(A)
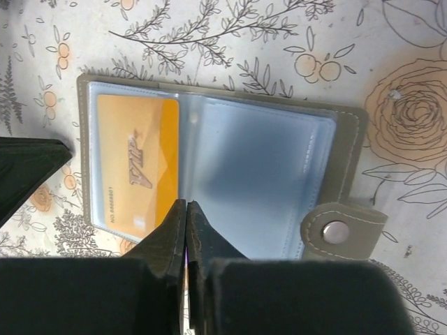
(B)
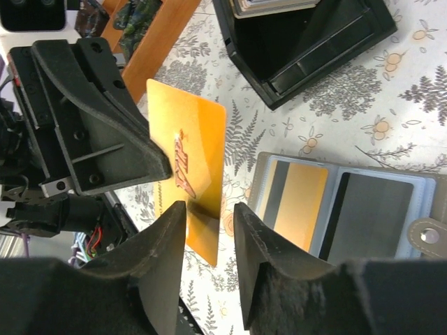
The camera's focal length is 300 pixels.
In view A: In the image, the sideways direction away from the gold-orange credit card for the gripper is right.
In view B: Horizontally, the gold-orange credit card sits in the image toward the right.
